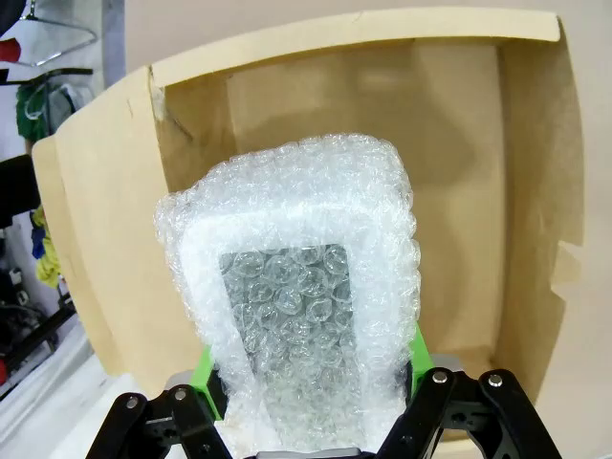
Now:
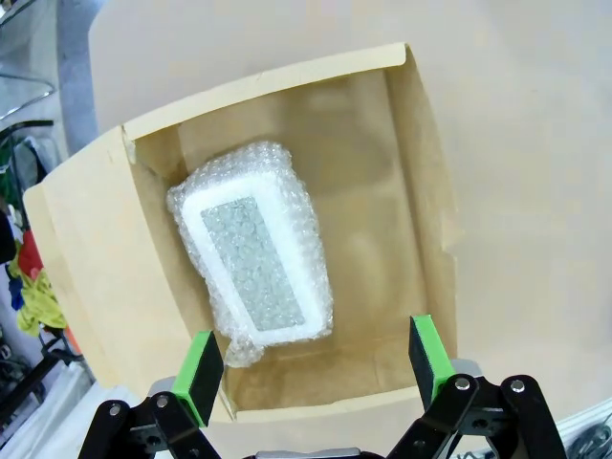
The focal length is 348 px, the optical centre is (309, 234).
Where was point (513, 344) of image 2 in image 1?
[571, 385]
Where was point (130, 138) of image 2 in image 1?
[158, 84]
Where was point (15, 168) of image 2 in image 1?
[49, 115]
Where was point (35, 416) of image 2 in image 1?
[45, 366]
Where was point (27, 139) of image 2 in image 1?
[63, 86]
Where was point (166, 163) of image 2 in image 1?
[208, 126]
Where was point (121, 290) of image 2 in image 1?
[134, 281]
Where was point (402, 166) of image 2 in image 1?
[505, 169]
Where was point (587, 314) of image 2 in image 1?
out of view
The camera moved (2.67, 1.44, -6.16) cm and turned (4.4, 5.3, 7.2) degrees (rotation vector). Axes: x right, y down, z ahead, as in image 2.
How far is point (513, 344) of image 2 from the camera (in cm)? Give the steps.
In image 1: (571, 385)
Lens distortion: too large to triangulate
Estimated depth ≈ 31.9 cm
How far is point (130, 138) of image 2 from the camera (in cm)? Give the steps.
In image 1: (158, 84)
Lens distortion: too large to triangulate
Estimated depth ≈ 19.2 cm
